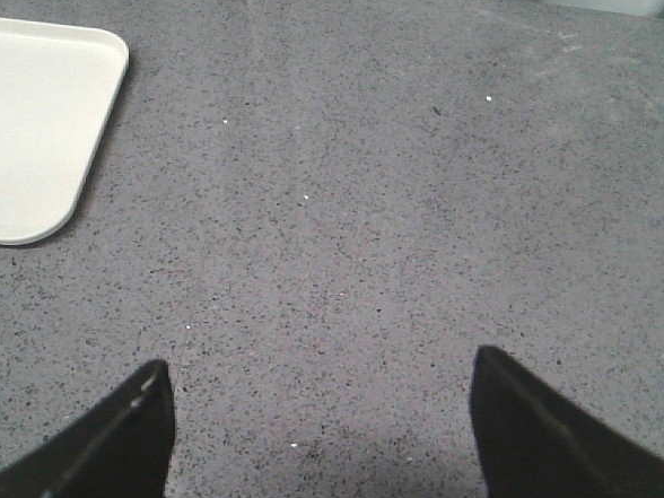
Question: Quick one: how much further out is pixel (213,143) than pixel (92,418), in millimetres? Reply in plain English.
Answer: The camera's distance to pixel (213,143) is greater than its distance to pixel (92,418) by 343mm.

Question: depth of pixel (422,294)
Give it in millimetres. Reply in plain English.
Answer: Relative to the camera, pixel (422,294) sits at a depth of 379mm.

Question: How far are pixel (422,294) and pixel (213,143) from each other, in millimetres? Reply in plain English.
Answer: Between pixel (422,294) and pixel (213,143), the distance is 198mm.

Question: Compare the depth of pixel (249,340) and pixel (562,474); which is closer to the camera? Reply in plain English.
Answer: Of pixel (249,340) and pixel (562,474), the shallower in depth is pixel (562,474).

